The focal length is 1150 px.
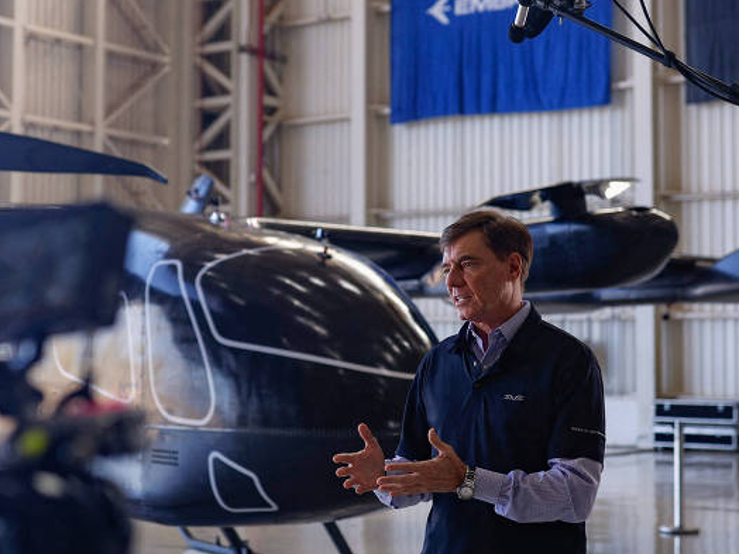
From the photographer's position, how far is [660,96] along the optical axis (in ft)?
51.7

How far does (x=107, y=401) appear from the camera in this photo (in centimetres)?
68

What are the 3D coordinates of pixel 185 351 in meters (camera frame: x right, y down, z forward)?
(-0.73, 0.29, 4.61)

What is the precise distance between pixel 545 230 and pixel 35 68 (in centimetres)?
1188

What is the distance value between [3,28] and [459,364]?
15.4 meters

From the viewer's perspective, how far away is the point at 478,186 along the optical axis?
17122 mm

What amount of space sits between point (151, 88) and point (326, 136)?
111 inches

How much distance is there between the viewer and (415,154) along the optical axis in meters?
17.7

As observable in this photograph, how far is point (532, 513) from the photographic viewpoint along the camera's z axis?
207 cm

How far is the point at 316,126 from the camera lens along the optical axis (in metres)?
18.6

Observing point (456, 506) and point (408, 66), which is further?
point (408, 66)

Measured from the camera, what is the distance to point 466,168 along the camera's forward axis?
56.6ft

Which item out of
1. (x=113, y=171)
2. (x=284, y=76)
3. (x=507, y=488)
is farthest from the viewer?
(x=284, y=76)

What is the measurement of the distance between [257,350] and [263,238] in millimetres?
735

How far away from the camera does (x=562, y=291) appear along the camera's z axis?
672 centimetres

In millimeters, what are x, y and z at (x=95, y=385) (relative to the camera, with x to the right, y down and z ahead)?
(-152, 60, 652)

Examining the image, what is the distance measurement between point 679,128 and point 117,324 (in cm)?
1591

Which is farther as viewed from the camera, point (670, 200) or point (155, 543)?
point (670, 200)

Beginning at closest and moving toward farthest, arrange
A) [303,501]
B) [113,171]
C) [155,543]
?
1. [113,171]
2. [303,501]
3. [155,543]

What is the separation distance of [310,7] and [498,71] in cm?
370

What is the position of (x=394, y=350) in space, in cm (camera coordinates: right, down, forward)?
(10, 30, 474)

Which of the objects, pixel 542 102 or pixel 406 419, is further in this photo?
pixel 542 102

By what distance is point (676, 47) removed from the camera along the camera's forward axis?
51.6 feet
